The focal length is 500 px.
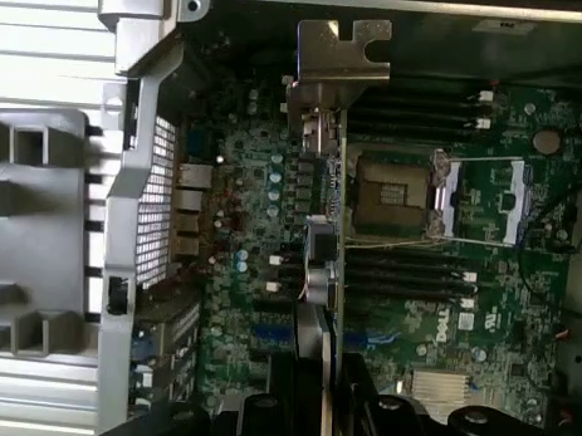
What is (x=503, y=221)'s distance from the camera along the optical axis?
0.384 m

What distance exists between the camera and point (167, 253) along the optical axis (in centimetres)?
35.3

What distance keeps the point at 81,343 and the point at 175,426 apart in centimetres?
36.1

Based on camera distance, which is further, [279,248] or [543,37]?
[279,248]

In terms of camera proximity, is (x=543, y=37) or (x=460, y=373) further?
(x=460, y=373)

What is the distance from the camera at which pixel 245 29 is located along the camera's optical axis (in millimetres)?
302

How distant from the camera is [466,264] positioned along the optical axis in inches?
15.14

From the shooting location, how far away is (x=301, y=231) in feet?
1.274

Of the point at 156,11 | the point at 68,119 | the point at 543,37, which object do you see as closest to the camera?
the point at 156,11

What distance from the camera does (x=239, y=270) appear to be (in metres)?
0.390

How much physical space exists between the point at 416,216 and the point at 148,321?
0.704ft

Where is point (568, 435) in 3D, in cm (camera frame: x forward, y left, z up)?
(38.4, -21.9, -17.1)

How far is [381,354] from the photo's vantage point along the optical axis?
38.9 cm

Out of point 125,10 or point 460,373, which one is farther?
point 460,373

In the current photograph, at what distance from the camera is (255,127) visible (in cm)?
38.9

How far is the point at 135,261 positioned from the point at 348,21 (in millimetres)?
166

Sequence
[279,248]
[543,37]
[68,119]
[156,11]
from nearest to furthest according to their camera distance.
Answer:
[156,11] < [543,37] < [279,248] < [68,119]

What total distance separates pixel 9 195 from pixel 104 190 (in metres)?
0.081

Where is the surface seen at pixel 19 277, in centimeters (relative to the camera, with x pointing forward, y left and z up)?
(41.3, 23.2, -5.1)

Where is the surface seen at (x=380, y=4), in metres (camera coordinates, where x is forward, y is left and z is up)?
(0.240, -0.042, 0.102)

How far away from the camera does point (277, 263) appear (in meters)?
0.373

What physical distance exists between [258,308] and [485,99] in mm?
232

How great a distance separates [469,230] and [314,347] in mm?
274
